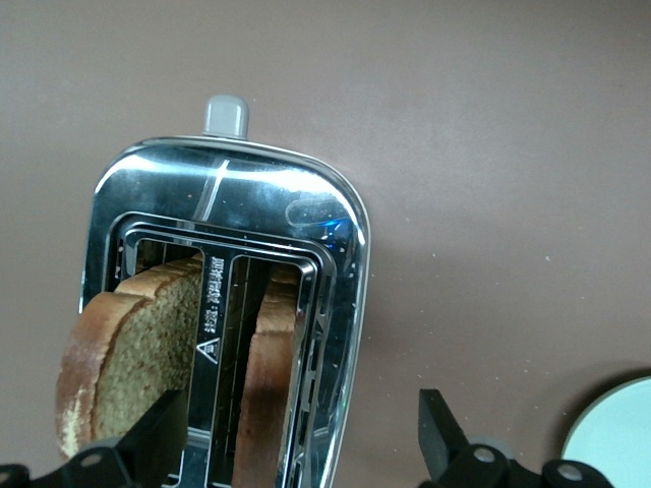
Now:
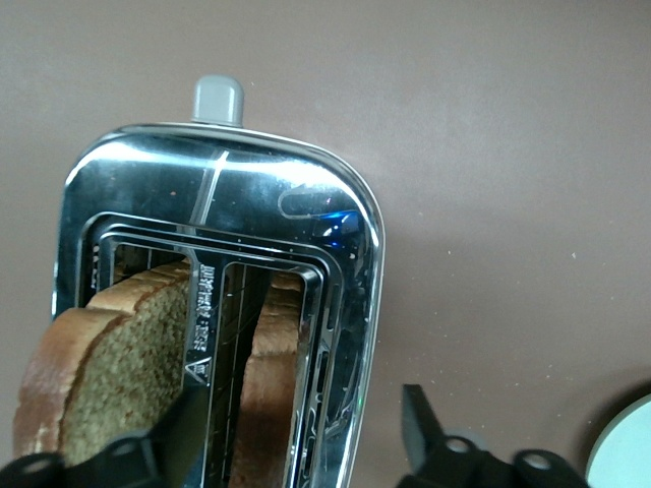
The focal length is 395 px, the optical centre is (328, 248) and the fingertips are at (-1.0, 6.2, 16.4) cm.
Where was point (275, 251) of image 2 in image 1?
[276, 246]
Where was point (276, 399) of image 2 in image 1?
[277, 367]
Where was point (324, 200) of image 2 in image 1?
[318, 203]
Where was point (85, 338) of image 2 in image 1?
[116, 315]
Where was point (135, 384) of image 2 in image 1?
[153, 362]
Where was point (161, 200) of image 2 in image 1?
[179, 202]
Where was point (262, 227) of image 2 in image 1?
[266, 225]
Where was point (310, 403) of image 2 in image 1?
[305, 379]
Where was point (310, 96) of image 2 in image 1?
[307, 111]
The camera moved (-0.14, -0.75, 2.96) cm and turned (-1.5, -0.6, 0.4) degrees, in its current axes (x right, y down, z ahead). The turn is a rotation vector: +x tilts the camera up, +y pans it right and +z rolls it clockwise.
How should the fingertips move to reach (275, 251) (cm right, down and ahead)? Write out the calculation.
In image 1: (276, 246)
Lens distortion: small
With the camera's turn undone = (276, 246) rotated by (1.5, 0.6, -0.4) degrees = (280, 236)
Disparity in y = 236 - 251 = -15 px
Pixels from centre = 236 - 248 = -12 px
Depth = (focal length * move down - pixels from centre * move ahead) / disparity = (395 * (-0.75) - (-12) * 2.96) / (-15) = (-296.25 - (-35.52)) / (-15) = -260.73 / (-15) = 17.4 cm
Right of the camera = (x - centre x) * depth / focal length = (275 - 328) * 17.4 / 395 = -2.3 cm
Down from the camera = (y - centre y) * depth / focal length = (251 - 248) * 17.4 / 395 = 0.1 cm
From the fingertips = (right, down, depth) - fingertips = (-2.3, 0.1, 17.4) - (-1.0, 6.2, 16.4) = (-1.3, -6.1, 1.0) cm
Is that point where the fingertips would close? no
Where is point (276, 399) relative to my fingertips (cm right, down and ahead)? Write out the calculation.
In image 1: (277, 367)
Lens distortion: small
With the camera's turn undone = (277, 367) rotated by (1.5, 0.6, -0.4) degrees = (282, 356)
Disparity in y = 356 - 399 = -43 px
Pixels from centre = 356 - 248 = 108 px
Depth = (focal length * move down - pixels from centre * move ahead) / disparity = (395 * (-0.75) - 108 * 2.96) / (-43) = (-296.25 - 319.68) / (-43) = -615.93 / (-43) = 14.3 cm
Right of the camera = (x - centre x) * depth / focal length = (276 - 328) * 14.3 / 395 = -1.9 cm
Down from the camera = (y - centre y) * depth / focal length = (399 - 248) * 14.3 / 395 = 5.5 cm
From the fingertips = (right, down, depth) - fingertips = (-1.9, 5.5, 14.3) - (-1.0, 6.2, 16.4) = (-0.9, -0.7, -2.1) cm
Is that point where the fingertips would close? yes
